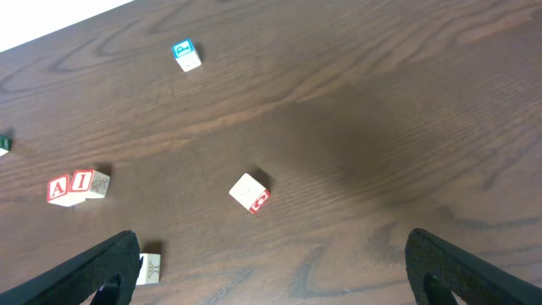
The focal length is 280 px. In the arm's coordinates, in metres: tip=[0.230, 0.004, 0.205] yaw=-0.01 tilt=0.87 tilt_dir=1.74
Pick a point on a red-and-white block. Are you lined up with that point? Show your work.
Red-and-white block: pixel (249, 191)
Spot straight below the gripper: (310, 268)
Gap right in the picture ≈ -0.061 m
Gap up in the picture ≈ 0.076 m
Picture right, in the arm's axes = (cos(yaw), sin(yaw)) = (cos(-0.01), sin(-0.01)) = (1.000, -0.010)
Picture up, in the arm's axes = (-sin(yaw), cos(yaw)) = (0.010, 1.000)
Move = gap right × picture right + gap up × picture up = -0.061 × (1.000, -0.010) + 0.076 × (0.010, 1.000) = (-0.060, 0.077) m
Target = tip + move = (0.230, 0.004) + (-0.060, 0.077) = (0.170, 0.081) m
Distance to move = √((-0.060)² + 0.077²) = 0.098 m
Lined up (within 0.02 m)? 0.098 ≥ 0.02, so no
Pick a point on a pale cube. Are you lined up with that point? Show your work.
Pale cube: pixel (149, 271)
Spot straight below the gripper: (310, 268)
Gap right in the picture ≈ -0.172 m
Gap up in the picture ≈ -0.006 m
Picture right, in the arm's axes = (cos(yaw), sin(yaw)) = (cos(-0.01), sin(-0.01)) = (1.000, -0.010)
Picture up, in the arm's axes = (-sin(yaw), cos(yaw)) = (0.010, 1.000)
Move = gap right × picture right + gap up × picture up = -0.172 × (1.000, -0.010) + (-0.006) × (0.010, 1.000) = (-0.172, -0.004) m
Target = tip + move = (0.230, 0.004) + (-0.172, -0.004) = (0.058, 0.000) m
Distance to move = √((-0.172)² + (-0.004)²) = 0.172 m
Lined up (within 0.02 m)? 0.172 ≥ 0.02, so no
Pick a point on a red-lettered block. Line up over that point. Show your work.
Red-lettered block: pixel (61, 197)
Spot straight below the gripper: (310, 268)
Gap right in the picture ≈ -0.309 m
Gap up in the picture ≈ 0.079 m
Picture right, in the arm's axes = (cos(yaw), sin(yaw)) = (cos(-0.01), sin(-0.01)) = (1.000, -0.010)
Picture up, in the arm's axes = (-sin(yaw), cos(yaw)) = (0.010, 1.000)
Move = gap right × picture right + gap up × picture up = -0.309 × (1.000, -0.010) + 0.079 × (0.010, 1.000) = (-0.308, 0.082) m
Target = tip + move = (0.230, 0.004) + (-0.308, 0.082) = (-0.078, 0.086) m
Distance to move = √((-0.308)² + 0.082²) = 0.319 m
Already lined up (within 0.02 m)? 0.319 ≥ 0.02, so no
